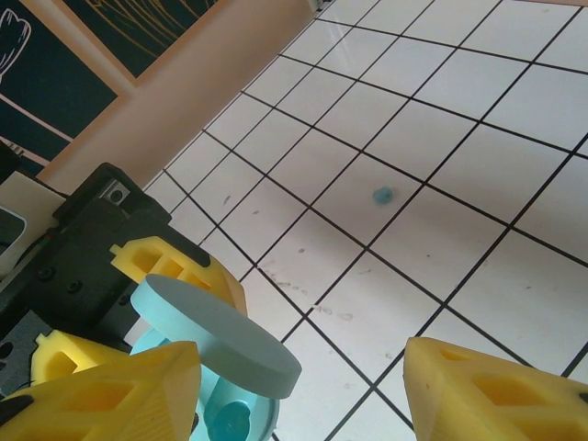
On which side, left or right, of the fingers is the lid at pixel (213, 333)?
left
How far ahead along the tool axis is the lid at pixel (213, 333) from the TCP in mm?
roughly 9 mm
